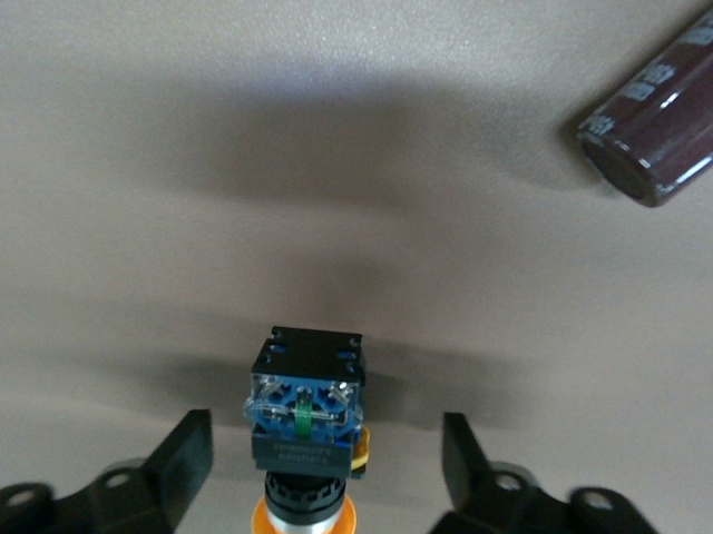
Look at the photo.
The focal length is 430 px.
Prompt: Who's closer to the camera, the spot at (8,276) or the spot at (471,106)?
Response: The spot at (471,106), by the look of it.

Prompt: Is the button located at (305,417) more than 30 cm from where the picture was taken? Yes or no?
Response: no

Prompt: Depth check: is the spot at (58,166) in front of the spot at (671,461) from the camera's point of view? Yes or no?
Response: yes

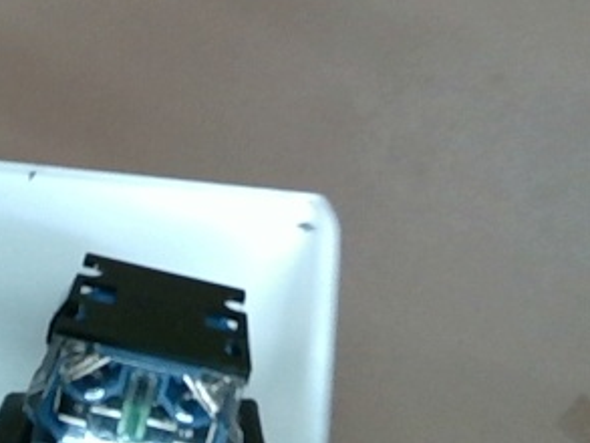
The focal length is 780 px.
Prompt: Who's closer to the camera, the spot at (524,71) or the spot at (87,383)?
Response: The spot at (87,383), by the look of it.

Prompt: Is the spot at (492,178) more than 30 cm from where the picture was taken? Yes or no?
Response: yes

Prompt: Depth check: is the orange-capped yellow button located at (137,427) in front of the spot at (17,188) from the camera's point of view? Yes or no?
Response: yes

